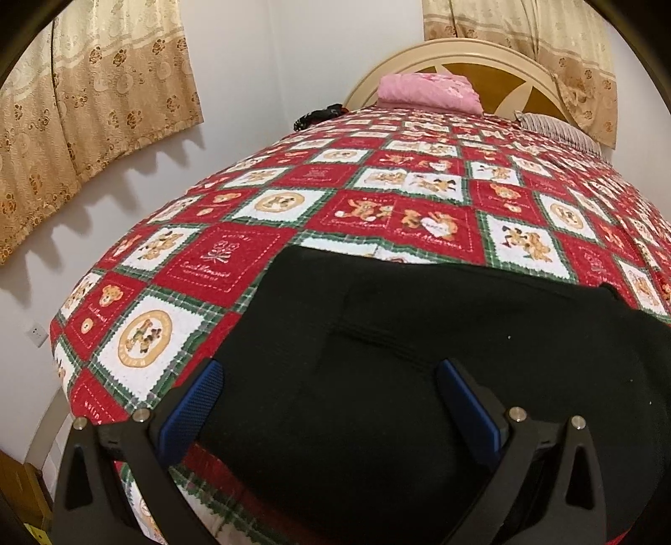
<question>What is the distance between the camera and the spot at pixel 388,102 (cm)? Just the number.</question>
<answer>103.6</answer>
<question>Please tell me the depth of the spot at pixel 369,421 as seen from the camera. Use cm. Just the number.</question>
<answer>8.5</answer>
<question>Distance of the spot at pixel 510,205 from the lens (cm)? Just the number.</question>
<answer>22.3</answer>
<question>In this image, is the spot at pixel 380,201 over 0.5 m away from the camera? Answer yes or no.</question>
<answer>no</answer>
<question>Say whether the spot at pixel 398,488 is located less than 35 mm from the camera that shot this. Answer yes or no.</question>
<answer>no</answer>
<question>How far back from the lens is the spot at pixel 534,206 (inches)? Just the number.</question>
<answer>8.7</answer>
